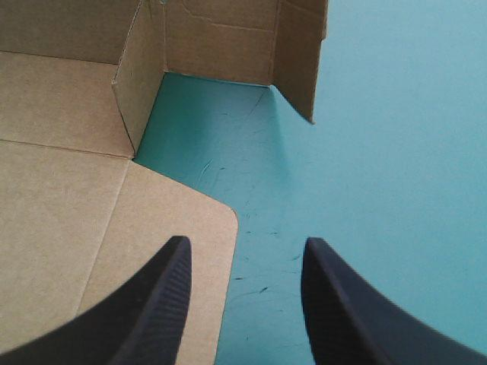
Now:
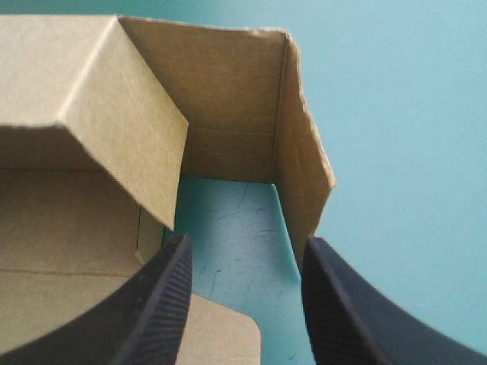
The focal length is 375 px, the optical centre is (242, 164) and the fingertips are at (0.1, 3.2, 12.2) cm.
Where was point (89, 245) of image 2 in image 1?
[67, 123]
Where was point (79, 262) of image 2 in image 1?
[54, 137]
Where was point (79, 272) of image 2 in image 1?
[52, 146]
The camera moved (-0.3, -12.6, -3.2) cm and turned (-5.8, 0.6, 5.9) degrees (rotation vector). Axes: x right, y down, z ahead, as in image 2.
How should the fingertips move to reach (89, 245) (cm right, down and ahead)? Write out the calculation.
Match in image 1: (67, 123)
Lens distortion: small
Corrected for the turn = (67, 123) rotated by (5.8, -0.6, -5.9) degrees = (54, 103)
Shift in y = 103 − 245 = -142 px
Pixels from centre = 103 − 164 = -61 px
Depth = (focal length × move down − pixels from centre × move ahead) / shift = (375 × (-12.6) − (-61) × (-3.2)) / (-142) = (-4725 − 195.2) / (-142) = -4920.2 / (-142) = 34.6 cm
Right of the camera = (x − centre x) × depth / focal length = (89 − 242) × 34.6 / 375 = -14.1 cm
Down from the camera = (y − centre y) × depth / focal length = (245 − 164) × 34.6 / 375 = 7.5 cm
Offset = (right, down, depth) − fingertips = (-14.1, 7.5, 34.6) − (0.1, 3.2, 12.2) = (-14.2, 4.3, 22.4) cm
Between the fingers? no
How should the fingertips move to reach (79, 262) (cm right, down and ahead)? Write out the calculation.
Match in image 1: (54, 137)
Lens distortion: small
Corrected for the turn = (54, 137) rotated by (5.8, -0.6, -5.9) degrees = (43, 118)
Shift in y = 118 − 262 = -144 px
Pixels from centre = 118 − 164 = -46 px
Depth = (focal length × move down − pixels from centre × move ahead) / shift = (375 × (-12.6) − (-46) × (-3.2)) / (-144) = (-4725 − 147.2) / (-144) = -4872.2 / (-144) = 33.8 cm
Right of the camera ≈ -14.5 cm
Down from the camera ≈ 8.7 cm
Offset = (right, down, depth) − fingertips = (-14.5, 8.7, 33.8) − (0.1, 3.2, 12.2) = (-14.6, 5.5, 21.6) cm
Between the fingers? no
